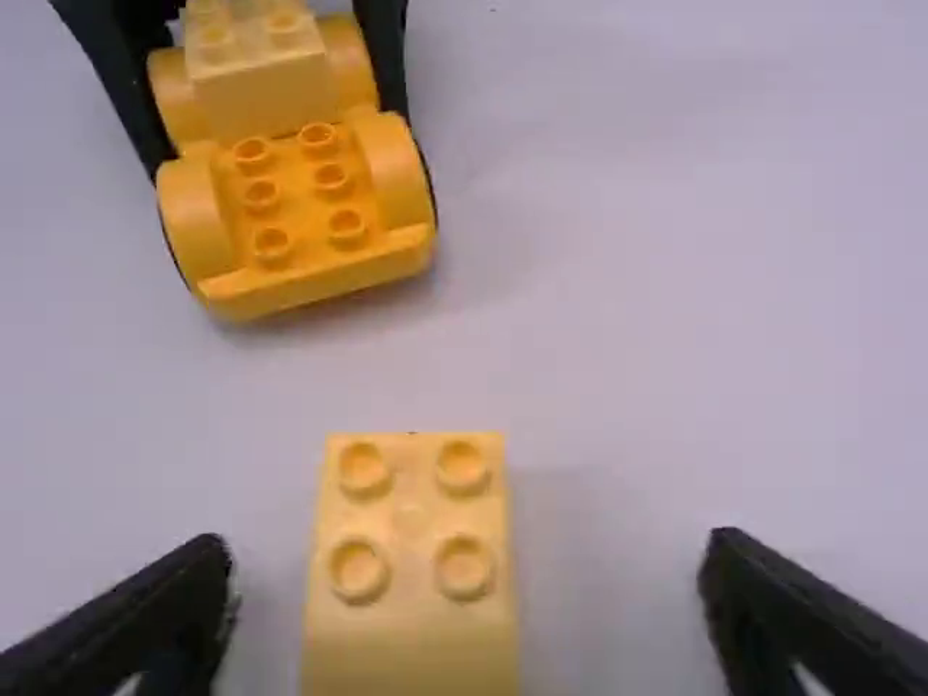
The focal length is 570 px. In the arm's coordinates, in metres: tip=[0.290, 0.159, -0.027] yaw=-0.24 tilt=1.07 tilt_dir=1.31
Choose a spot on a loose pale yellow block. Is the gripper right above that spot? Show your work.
Loose pale yellow block: at (409, 567)
Spot straight below the gripper: (469, 563)
Offset right in the picture ≈ -0.009 m
Offset up in the picture ≈ -0.004 m
Picture right, in the arm's axes = (cos(yaw), sin(yaw)) = (cos(-0.24), sin(-0.24)) = (0.971, -0.238)
Picture up, in the arm's axes = (-sin(yaw), cos(yaw)) = (0.238, 0.971)
Move = offset right × picture right + offset up × picture up = -0.009 × (0.971, -0.238) + (-0.004) × (0.238, 0.971) = (-0.010, -0.002) m
New position = tip + move = (0.290, 0.159) + (-0.010, -0.002) = (0.280, 0.157) m
Length of the move = √((-0.010)² + (-0.002)²) = 0.010 m
Lined up (within 0.02 m)? 0.010 < 0.02, so yes
